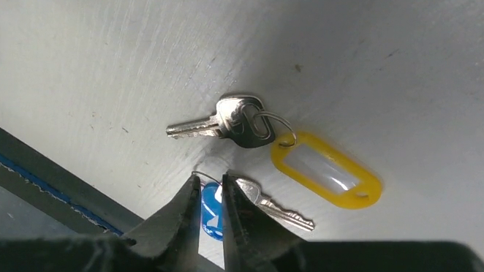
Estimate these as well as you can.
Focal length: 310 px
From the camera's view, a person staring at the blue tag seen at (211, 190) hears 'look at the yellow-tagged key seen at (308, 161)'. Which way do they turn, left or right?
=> right
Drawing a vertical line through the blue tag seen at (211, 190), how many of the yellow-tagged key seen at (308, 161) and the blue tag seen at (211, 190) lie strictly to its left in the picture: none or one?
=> none
